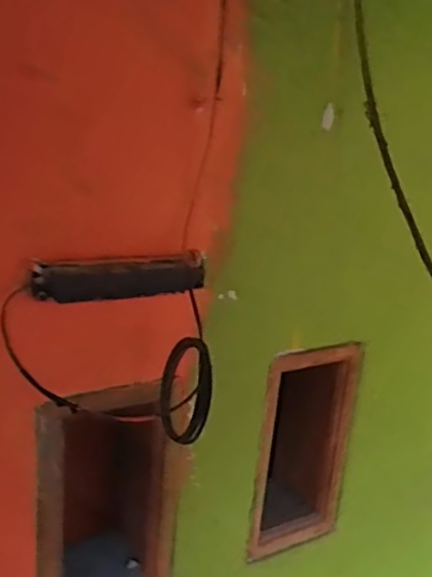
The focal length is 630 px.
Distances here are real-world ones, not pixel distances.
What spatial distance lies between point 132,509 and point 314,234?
13.71 inches

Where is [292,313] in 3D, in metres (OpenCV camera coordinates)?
(0.080, 0.027, 0.659)

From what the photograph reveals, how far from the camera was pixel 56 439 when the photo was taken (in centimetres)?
55.7

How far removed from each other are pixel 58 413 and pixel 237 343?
0.190 m

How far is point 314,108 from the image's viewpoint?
0.611m

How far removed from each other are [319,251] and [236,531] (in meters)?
0.334

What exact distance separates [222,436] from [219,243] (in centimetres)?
21.7

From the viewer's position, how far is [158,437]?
0.618 metres

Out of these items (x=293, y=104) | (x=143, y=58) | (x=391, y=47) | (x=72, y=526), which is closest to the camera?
(x=143, y=58)

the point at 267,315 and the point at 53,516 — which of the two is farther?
the point at 267,315

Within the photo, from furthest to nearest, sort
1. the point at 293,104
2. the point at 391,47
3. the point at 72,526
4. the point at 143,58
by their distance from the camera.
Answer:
the point at 72,526 > the point at 391,47 > the point at 293,104 > the point at 143,58

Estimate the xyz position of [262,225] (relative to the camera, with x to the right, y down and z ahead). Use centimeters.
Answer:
(4.5, -6.0, 60.0)

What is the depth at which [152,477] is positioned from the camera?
2.088ft

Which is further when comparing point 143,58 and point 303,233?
point 303,233

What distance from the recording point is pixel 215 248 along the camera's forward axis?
58.6cm

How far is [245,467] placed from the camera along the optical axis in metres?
0.696

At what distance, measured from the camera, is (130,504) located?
0.674 metres

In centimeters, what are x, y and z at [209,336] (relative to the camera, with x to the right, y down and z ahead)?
(-0.6, 4.7, 61.5)

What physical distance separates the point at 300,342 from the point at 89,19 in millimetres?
388

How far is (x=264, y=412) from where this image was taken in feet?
2.245

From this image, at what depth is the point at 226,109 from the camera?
0.541m

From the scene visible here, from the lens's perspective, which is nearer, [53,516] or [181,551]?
[53,516]

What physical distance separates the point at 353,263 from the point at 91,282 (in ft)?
0.973
